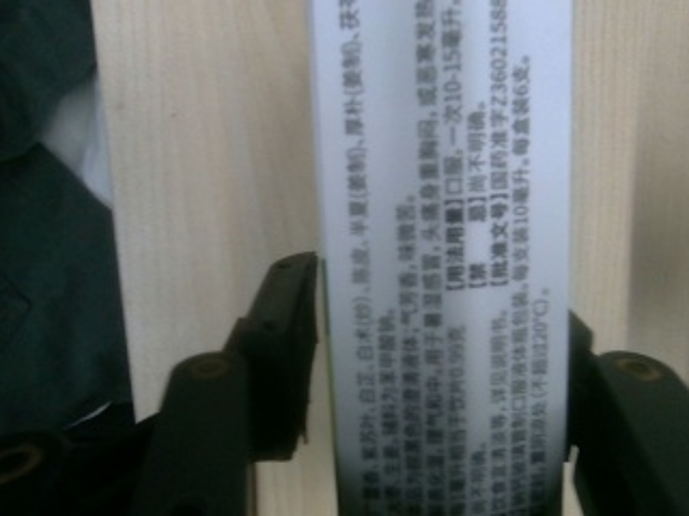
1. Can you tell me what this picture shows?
A black gripper is positioned around a white box with rows of printed Chinese text, above a light wooden surface with dark green fabric to the left.
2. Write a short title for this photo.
Printed white box between gripper jaws
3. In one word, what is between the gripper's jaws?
Box
4. What's the depth to the carton located at (x=444, y=194), in cm? Format: JSON
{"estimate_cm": 7.2}
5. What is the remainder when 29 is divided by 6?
The remainder is 5
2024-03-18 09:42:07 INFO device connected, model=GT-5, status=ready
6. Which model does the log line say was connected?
The log line says the connected model is GT-5.
